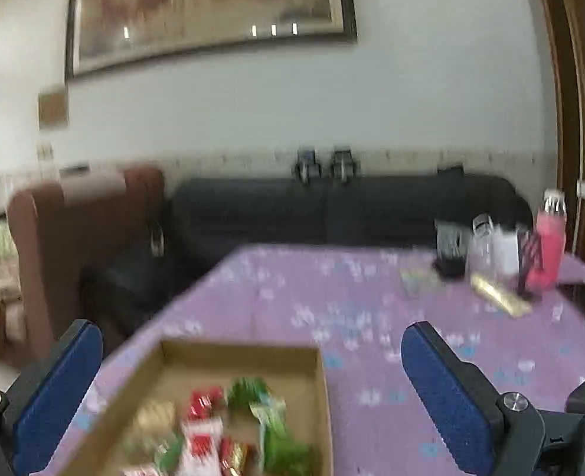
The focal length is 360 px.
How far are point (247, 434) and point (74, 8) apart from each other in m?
2.761

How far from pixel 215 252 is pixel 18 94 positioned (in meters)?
2.133

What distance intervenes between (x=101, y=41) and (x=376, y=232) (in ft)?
6.717

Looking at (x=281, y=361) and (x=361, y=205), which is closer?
(x=281, y=361)

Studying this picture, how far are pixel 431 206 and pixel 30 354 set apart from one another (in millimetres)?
1969

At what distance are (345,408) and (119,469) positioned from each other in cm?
23.6

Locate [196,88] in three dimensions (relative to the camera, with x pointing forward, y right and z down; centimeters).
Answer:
(187.7, -53.4, -84.3)

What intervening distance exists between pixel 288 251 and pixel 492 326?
0.522m

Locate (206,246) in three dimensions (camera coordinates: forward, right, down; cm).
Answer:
(169.4, -40.7, 4.4)

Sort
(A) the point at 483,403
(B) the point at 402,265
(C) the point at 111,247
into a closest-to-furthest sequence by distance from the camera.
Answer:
(A) the point at 483,403
(B) the point at 402,265
(C) the point at 111,247

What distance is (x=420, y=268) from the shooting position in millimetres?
751

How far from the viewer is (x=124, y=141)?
2.020 meters

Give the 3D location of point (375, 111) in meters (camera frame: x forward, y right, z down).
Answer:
(1.776, 0.442, -0.648)

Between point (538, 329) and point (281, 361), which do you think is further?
point (538, 329)

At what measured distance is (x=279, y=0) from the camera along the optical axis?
5.496 feet

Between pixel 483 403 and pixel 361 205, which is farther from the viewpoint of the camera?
pixel 361 205

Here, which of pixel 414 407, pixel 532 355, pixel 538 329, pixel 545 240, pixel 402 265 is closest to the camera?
pixel 414 407

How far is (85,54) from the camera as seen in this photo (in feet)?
6.224

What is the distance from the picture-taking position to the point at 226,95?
186.5 cm

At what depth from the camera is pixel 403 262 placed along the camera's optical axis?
0.795 metres

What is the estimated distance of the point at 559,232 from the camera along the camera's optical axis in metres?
0.569

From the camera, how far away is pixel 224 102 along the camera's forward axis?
187.7cm

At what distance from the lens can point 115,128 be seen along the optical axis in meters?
2.009
